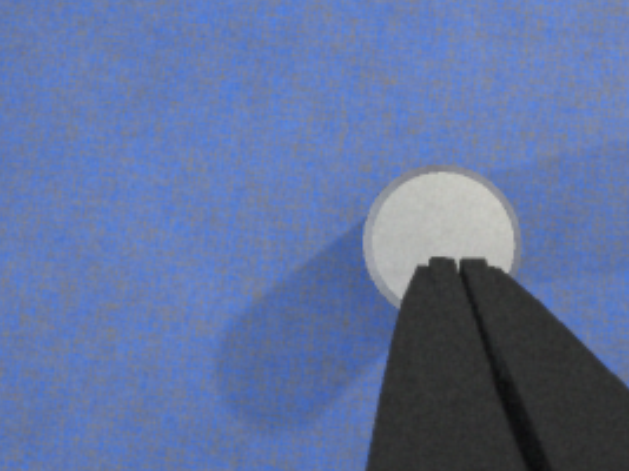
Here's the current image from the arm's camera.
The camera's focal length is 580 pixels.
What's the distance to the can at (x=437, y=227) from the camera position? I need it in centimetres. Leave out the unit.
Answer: 23.8
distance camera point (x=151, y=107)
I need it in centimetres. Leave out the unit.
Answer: 37.8
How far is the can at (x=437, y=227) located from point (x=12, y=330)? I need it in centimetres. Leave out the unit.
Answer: 28.6
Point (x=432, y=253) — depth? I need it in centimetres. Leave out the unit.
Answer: 23.8
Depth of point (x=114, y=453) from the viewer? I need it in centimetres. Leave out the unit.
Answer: 37.7
